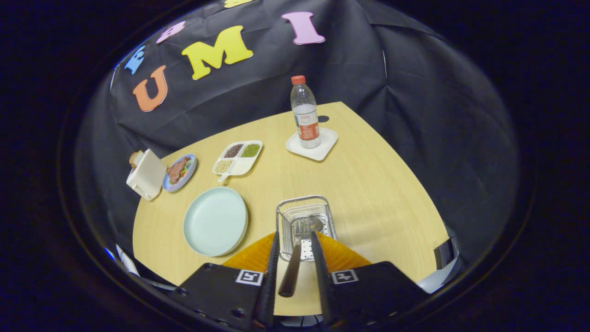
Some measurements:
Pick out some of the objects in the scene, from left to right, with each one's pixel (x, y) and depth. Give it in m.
- blue plate: [193, 162], 0.467 m
- light green plate: [216, 222], 0.293 m
- white divided tray: [239, 165], 0.418 m
- clear plastic bottle: [303, 102], 0.308 m
- white square plate: [328, 137], 0.439 m

